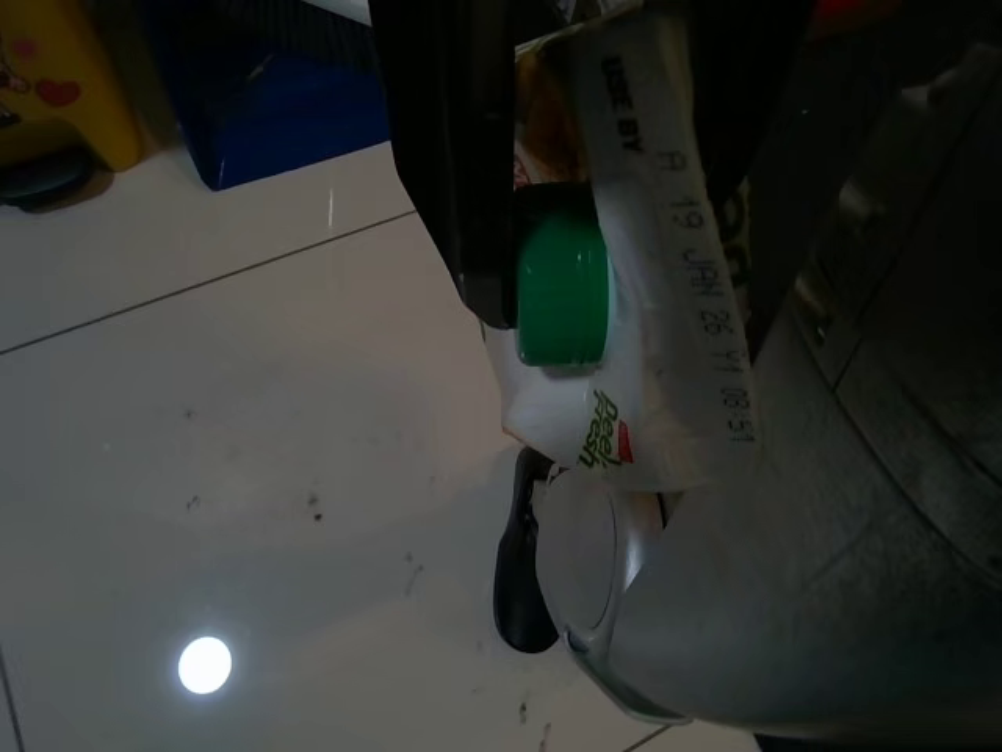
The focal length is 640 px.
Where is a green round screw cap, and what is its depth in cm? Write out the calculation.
Location: (559, 293)
Endpoints: (563, 213), (563, 364)
Size in pixels = 364 - 213 = 151 px
Actual size: about 2.0 cm
Depth = focal length * actual size / size in pixels = 640 * 2.0 / 151 = 8.5 cm
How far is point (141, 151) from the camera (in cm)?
63.7
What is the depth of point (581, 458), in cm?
10.7
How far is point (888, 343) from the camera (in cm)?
8.9
